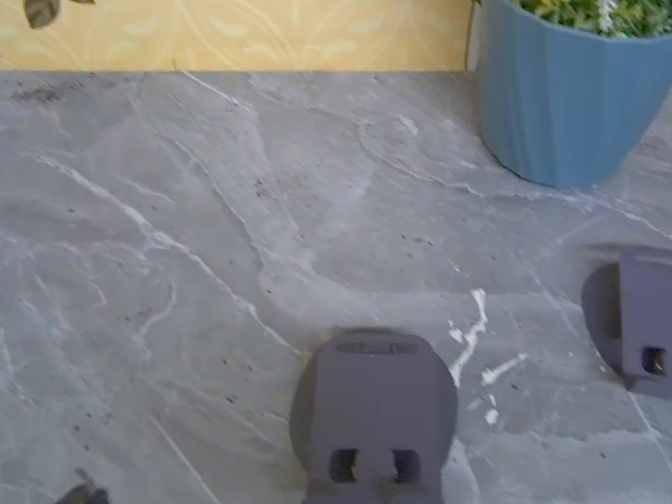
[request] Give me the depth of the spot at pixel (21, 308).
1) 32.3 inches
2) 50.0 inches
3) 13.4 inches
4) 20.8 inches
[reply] 3)
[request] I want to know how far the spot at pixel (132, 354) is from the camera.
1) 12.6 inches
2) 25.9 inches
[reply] 1)
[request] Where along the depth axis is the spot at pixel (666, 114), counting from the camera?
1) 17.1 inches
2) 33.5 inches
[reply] 1)
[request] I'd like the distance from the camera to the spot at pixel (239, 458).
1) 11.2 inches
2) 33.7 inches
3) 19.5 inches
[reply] 1)
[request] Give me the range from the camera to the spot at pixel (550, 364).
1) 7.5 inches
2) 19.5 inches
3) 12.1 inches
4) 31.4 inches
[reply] 3)
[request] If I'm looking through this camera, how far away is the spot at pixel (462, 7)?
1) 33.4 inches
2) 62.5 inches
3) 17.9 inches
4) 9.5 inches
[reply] 3)
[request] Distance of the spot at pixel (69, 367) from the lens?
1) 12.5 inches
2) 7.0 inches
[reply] 1)
